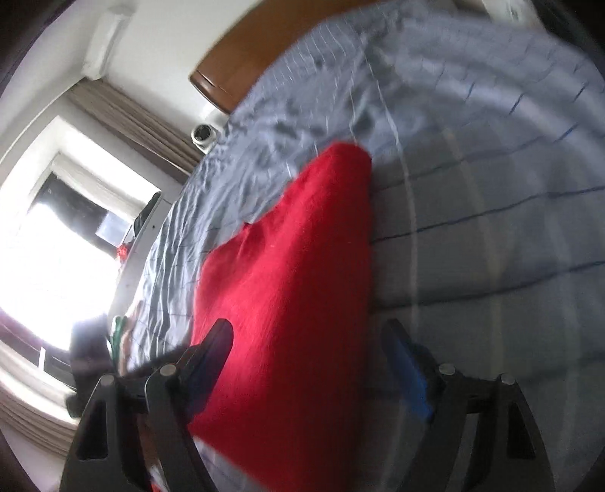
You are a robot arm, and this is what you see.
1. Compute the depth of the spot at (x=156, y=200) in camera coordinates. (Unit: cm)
The z-distance from the camera to the spot at (x=156, y=200) is 181.1 cm.
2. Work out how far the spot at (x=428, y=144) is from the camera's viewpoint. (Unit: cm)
The camera sees the spot at (x=428, y=144) at a depth of 14.8 cm.
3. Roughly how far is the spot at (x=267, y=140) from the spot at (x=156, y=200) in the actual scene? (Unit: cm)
As the crow flies, the spot at (x=267, y=140) to the spot at (x=156, y=200) is 194.1 cm.
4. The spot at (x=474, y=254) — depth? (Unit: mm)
The distance from the camera to the spot at (x=474, y=254) is 97 mm.
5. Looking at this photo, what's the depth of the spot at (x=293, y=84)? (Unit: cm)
Looking through the camera, the spot at (x=293, y=84) is about 68.0 cm away.
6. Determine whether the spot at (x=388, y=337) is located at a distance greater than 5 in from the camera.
Nope
